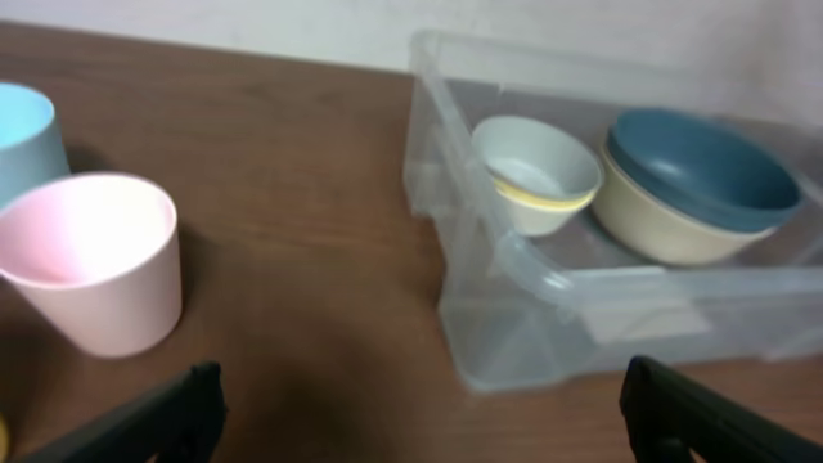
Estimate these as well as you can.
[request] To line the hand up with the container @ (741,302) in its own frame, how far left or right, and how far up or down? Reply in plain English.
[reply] Go 17.5 cm right and 5.8 cm down.
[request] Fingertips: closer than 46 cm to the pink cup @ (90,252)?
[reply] yes
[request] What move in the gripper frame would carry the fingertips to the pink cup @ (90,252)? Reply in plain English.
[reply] It's 19.0 cm left, 4.5 cm down and 14.2 cm forward.
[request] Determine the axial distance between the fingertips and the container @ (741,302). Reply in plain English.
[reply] Close to 11.1 cm.
